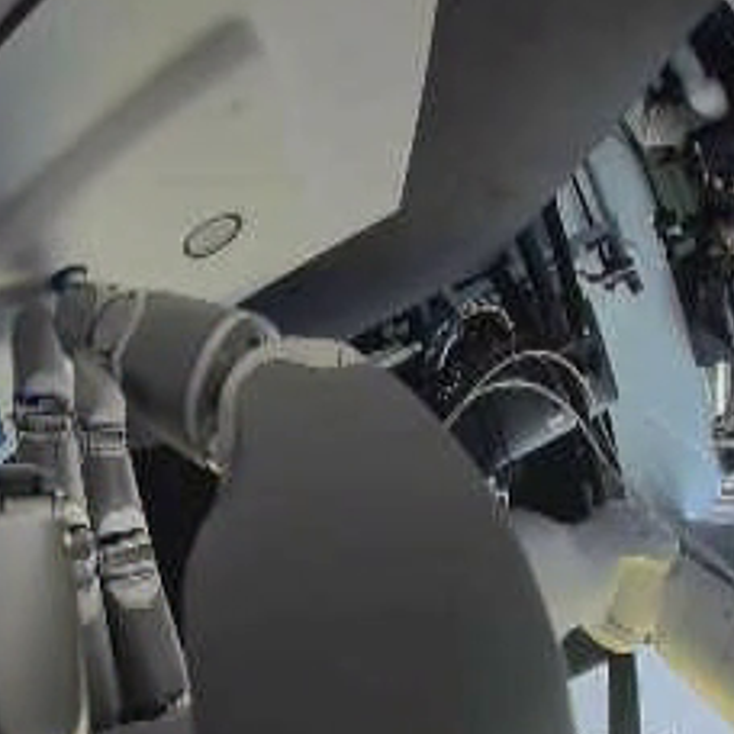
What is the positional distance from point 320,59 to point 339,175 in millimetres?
65

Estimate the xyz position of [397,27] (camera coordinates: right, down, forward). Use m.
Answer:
(0.014, -0.074, 0.112)

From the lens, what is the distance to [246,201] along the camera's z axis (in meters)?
0.145

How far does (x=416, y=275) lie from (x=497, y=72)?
297mm

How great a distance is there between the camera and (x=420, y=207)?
0.883ft

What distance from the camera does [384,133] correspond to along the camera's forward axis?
0.534ft

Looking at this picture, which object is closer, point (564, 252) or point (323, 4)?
point (323, 4)

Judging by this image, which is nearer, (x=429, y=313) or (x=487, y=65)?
(x=487, y=65)

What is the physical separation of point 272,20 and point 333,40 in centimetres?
2.1

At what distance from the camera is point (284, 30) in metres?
0.091

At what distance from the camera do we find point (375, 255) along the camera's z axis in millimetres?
312

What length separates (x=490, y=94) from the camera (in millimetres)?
178

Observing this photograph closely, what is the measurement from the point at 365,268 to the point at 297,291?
0.212 ft

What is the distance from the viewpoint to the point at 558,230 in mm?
621

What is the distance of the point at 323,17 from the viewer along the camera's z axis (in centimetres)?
9.4

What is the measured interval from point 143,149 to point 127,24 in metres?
0.031

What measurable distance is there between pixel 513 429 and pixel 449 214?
1.264 m

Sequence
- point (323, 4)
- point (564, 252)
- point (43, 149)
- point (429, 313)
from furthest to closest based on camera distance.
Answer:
point (429, 313), point (564, 252), point (323, 4), point (43, 149)

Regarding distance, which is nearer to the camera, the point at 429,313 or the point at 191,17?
the point at 191,17

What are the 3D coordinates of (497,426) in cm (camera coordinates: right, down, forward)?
(45.5, 14.9, 151.0)

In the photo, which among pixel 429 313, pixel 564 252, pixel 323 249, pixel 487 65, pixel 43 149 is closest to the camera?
pixel 43 149

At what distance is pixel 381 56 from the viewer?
0.120 meters

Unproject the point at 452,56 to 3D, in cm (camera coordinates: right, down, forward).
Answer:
(3.4, -8.3, 13.9)
